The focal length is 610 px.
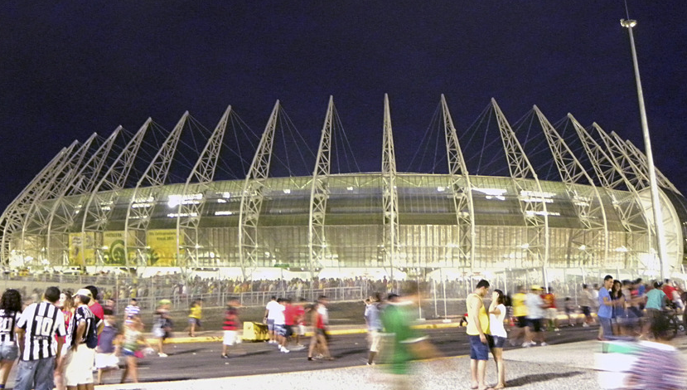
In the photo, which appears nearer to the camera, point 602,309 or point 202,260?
point 602,309

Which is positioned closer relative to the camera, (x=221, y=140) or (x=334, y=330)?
(x=334, y=330)

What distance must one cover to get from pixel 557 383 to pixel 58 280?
159 feet

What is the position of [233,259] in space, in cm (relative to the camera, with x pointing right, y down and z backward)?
(-1292, 752, -7132)

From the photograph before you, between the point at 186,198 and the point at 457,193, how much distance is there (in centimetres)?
3186

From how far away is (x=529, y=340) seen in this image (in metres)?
18.1

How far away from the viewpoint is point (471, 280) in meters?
34.6

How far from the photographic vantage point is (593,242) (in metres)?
71.7

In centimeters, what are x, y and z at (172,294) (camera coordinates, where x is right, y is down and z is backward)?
(-1015, 593, -3615)

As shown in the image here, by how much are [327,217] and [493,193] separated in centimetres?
1906

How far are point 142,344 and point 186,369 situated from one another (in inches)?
61.6

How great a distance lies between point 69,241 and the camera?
76610 millimetres

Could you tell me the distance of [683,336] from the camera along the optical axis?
18.6 meters

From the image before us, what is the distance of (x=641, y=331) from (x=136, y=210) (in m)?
78.2

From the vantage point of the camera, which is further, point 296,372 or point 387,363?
point 296,372

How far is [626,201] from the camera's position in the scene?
76213 millimetres

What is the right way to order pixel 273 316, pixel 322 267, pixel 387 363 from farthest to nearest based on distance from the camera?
pixel 322 267, pixel 273 316, pixel 387 363

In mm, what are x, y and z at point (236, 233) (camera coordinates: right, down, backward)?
(-12450, 4484, -70835)

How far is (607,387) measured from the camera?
438 centimetres

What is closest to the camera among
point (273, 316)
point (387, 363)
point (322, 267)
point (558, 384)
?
point (387, 363)

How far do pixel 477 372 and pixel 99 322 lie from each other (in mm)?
6416

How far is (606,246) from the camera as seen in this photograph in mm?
63741

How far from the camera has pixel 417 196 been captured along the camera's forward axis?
69.6 m
